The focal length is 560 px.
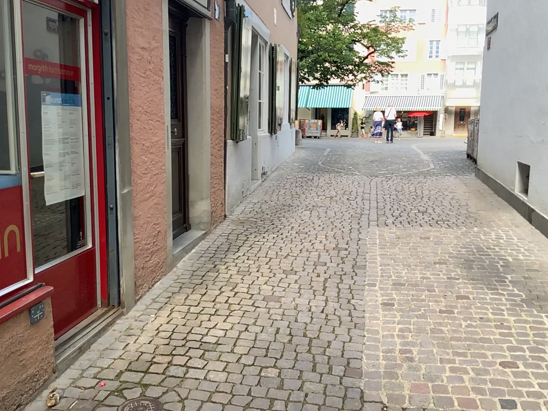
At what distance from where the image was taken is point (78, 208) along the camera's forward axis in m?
3.51

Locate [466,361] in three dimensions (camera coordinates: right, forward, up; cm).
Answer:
(102, 300, -83)

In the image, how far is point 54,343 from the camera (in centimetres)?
284

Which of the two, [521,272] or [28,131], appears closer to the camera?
[28,131]

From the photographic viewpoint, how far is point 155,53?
3903 mm

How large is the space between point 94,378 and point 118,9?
212 centimetres

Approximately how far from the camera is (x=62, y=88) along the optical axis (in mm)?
3069

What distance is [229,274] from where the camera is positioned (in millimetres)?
4368

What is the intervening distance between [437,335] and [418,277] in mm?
1048

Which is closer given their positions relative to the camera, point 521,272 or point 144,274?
point 144,274

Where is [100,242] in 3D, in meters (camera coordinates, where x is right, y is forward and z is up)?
(-1.07, 3.51, -0.23)

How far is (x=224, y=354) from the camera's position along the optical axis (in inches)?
122

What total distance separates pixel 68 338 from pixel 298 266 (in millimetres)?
1993

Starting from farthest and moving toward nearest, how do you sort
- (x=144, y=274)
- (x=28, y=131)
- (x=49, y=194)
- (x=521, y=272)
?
(x=521, y=272) > (x=144, y=274) > (x=49, y=194) > (x=28, y=131)

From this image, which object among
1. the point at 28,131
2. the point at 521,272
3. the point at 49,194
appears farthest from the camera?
the point at 521,272

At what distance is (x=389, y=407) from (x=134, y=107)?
2.38 metres

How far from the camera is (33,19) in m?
3.47

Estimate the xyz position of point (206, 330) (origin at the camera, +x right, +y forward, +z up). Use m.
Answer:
(-0.40, 3.39, -0.74)

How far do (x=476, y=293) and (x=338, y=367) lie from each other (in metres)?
1.51

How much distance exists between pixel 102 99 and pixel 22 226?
1010 millimetres

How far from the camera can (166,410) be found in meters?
2.54

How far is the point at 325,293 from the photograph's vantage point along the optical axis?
13.2ft

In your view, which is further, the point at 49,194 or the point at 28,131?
the point at 49,194
